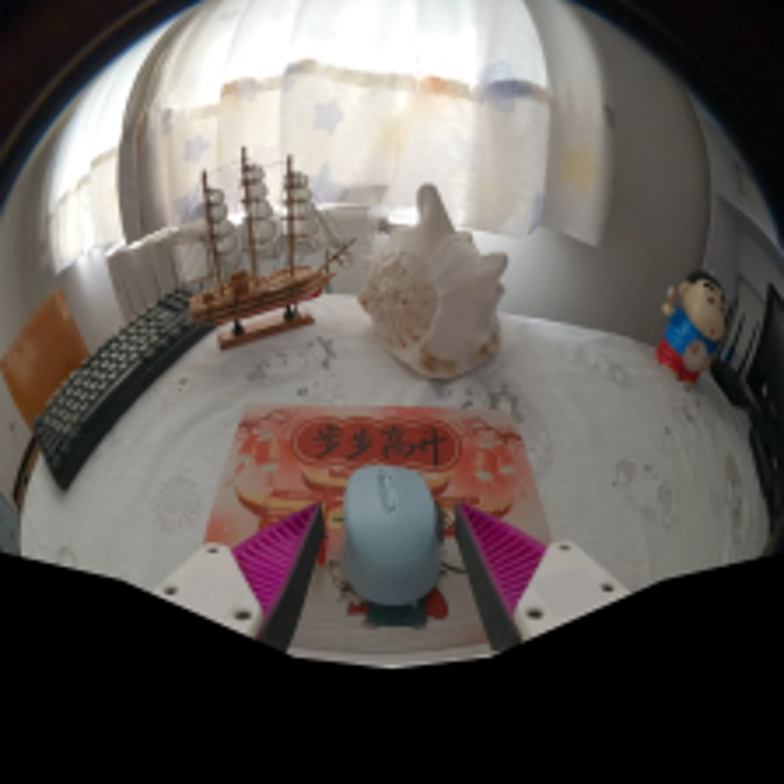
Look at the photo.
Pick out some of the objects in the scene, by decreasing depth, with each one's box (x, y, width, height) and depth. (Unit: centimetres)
1. brown wooden board: [217, 312, 98, 38], 36.8 cm
2. wooden model sailing ship: [189, 147, 165, 203], 30.5 cm
3. white conch shell: [360, 186, 148, 192], 29.8 cm

